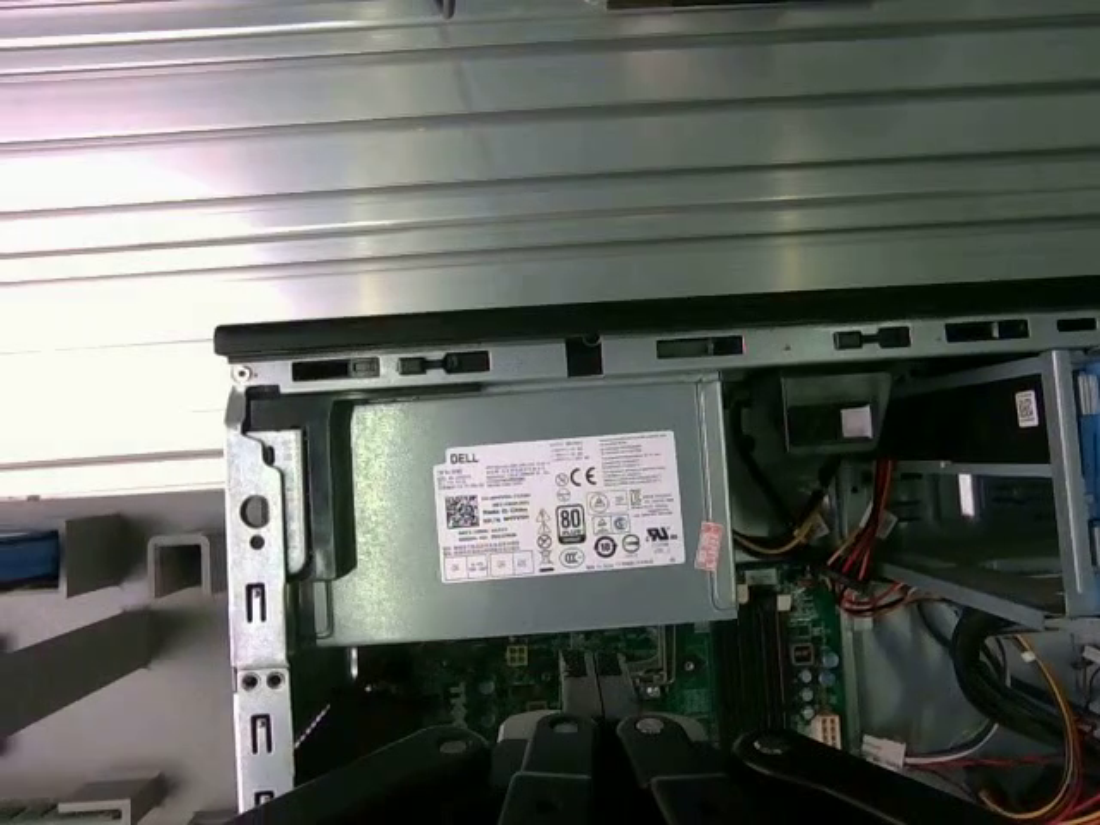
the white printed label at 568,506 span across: 4.2 cm
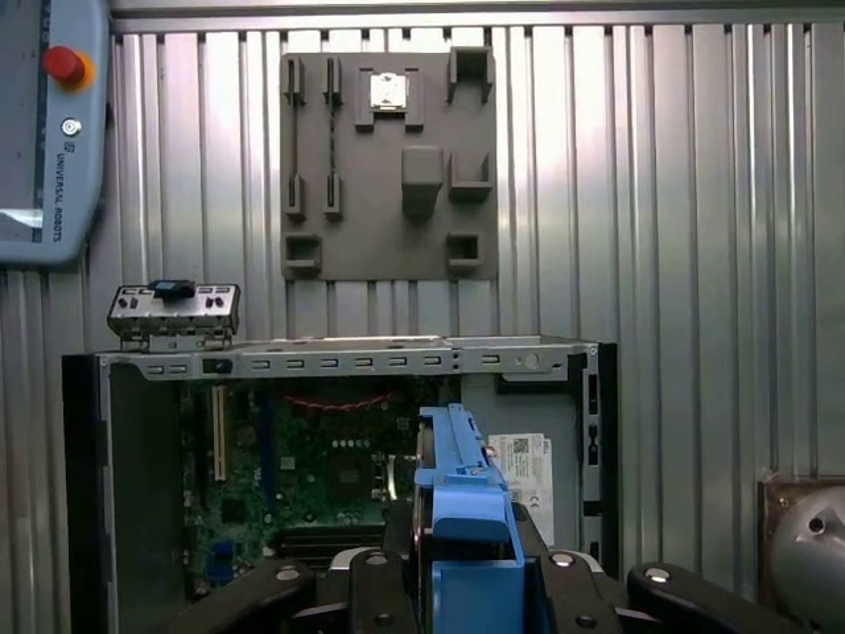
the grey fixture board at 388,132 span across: 19.7 cm
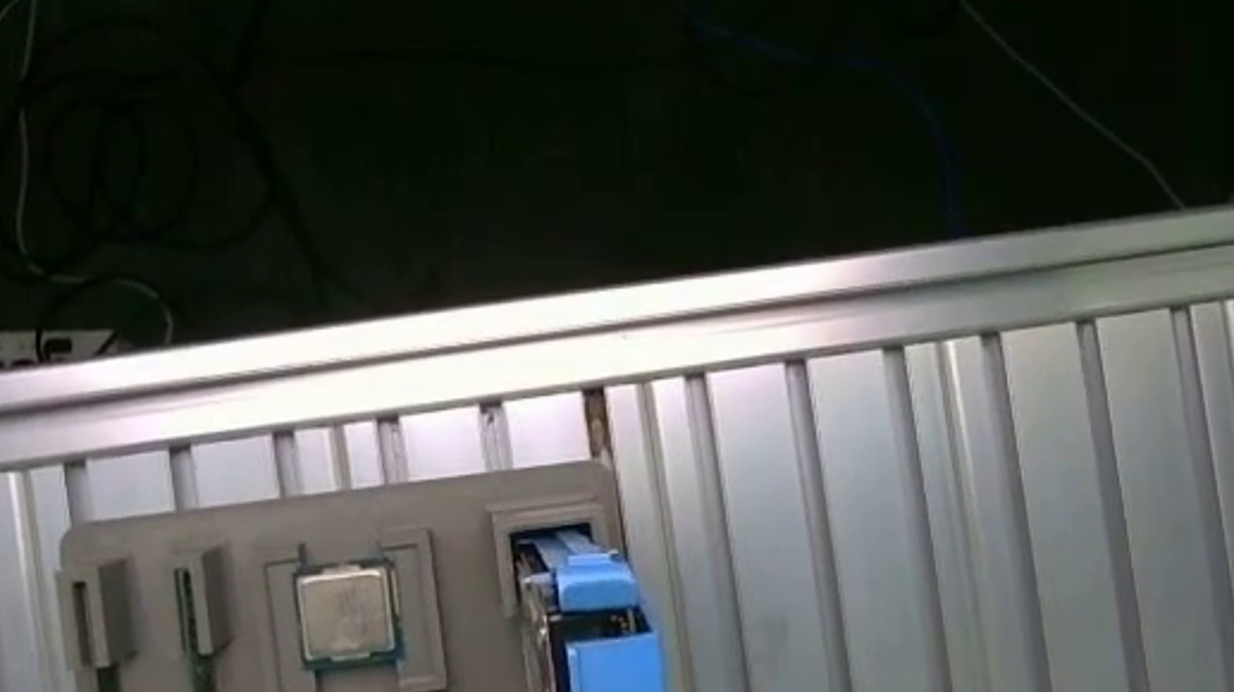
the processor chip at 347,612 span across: 3.4 cm
